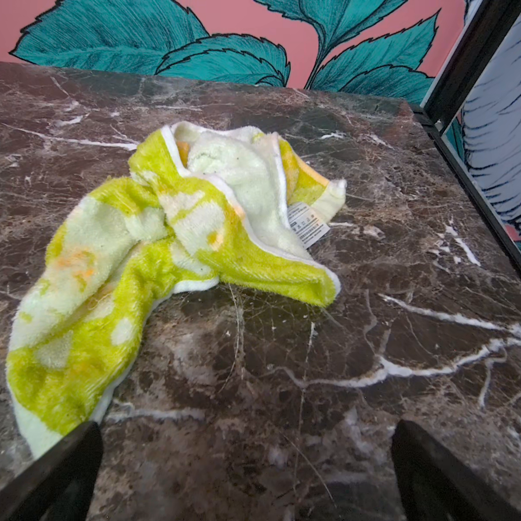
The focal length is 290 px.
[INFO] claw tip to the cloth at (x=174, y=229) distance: 11.1 cm
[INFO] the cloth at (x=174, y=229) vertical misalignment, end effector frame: 3.1 cm up
